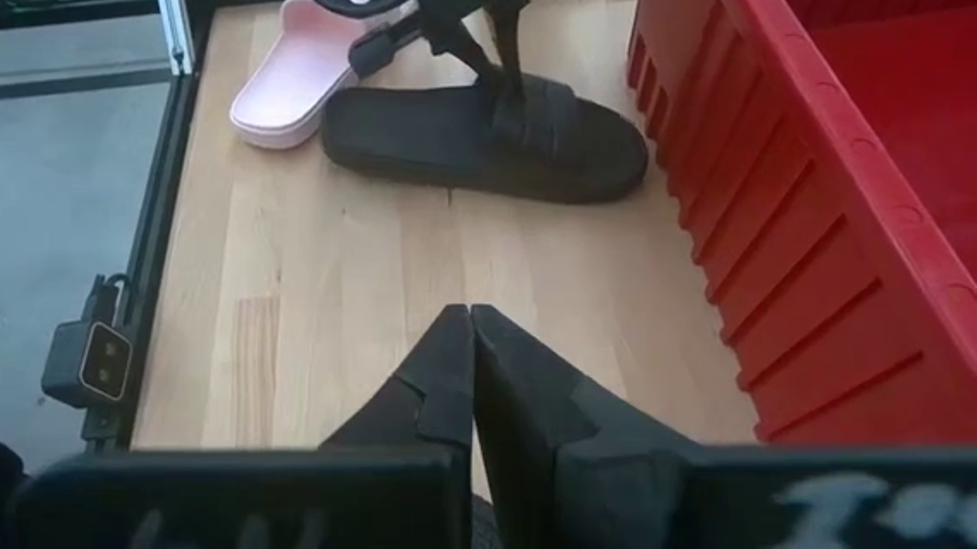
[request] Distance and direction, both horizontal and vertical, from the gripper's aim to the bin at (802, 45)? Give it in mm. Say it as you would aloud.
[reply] right: one hundred fifty-seven millimetres / up: fifty millimetres
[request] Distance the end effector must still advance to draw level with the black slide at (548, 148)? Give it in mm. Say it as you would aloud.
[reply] three hundred twenty-four millimetres
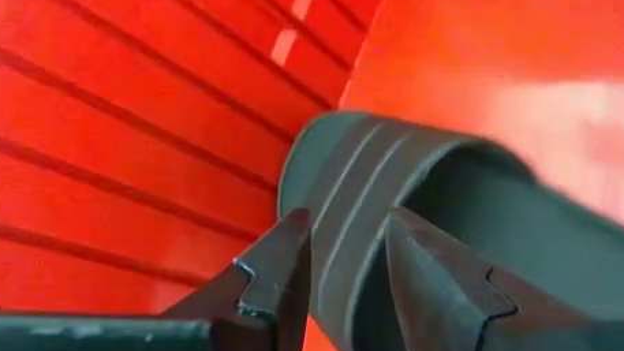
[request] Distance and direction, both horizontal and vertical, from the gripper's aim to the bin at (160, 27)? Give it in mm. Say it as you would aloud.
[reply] left: eighty-seven millimetres / up: thirty-seven millimetres
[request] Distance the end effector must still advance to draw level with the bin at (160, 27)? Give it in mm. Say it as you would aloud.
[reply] one hundred thirty-five millimetres
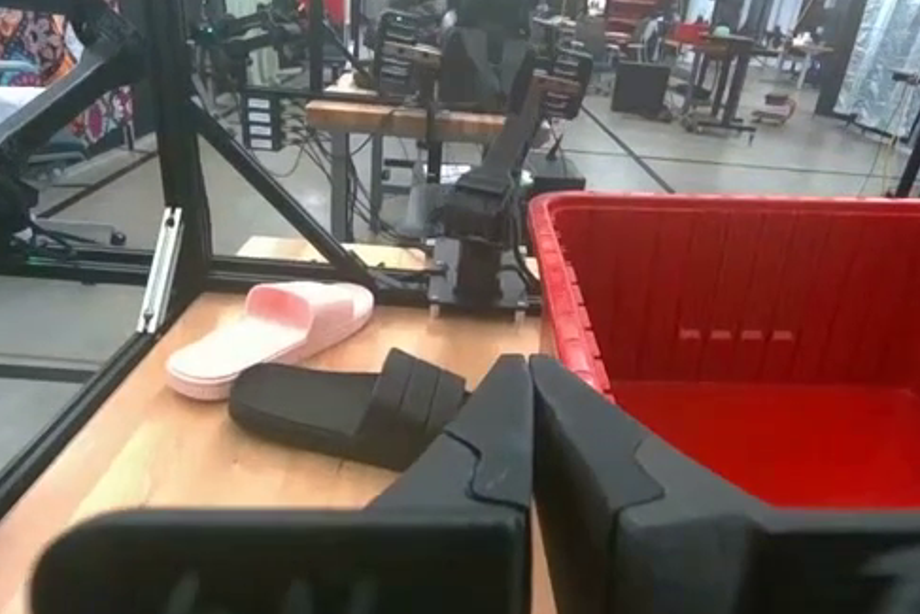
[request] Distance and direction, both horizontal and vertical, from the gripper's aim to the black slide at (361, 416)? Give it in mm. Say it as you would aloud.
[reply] left: one hundred five millimetres / down: two hundred thirty-three millimetres
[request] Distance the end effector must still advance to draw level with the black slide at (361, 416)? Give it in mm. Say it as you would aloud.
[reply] three hundred sixty-three millimetres
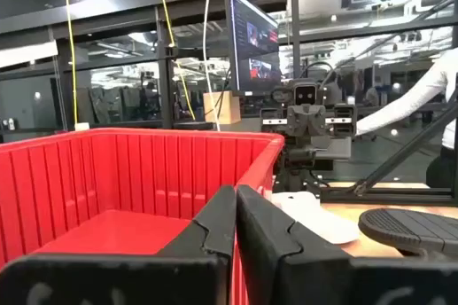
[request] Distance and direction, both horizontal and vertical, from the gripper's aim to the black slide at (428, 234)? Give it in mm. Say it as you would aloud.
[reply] right: two hundred ninety-two millimetres / down: one hundred ninety-one millimetres
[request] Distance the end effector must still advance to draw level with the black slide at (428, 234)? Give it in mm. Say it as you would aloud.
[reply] two hundred thirty-three millimetres
